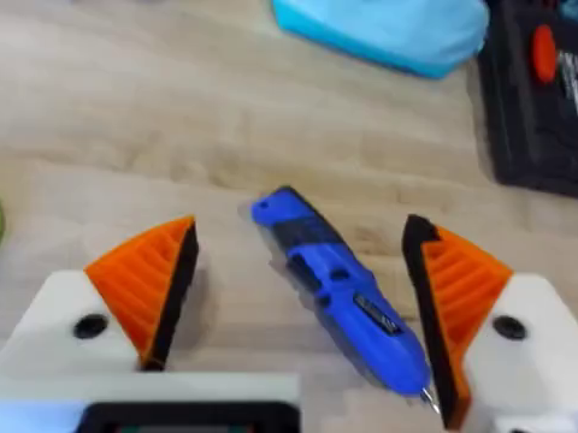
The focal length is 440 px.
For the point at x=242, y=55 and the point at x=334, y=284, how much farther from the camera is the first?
0.086 m

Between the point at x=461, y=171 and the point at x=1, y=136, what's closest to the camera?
the point at x=1, y=136

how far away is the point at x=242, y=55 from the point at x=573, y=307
0.440 m

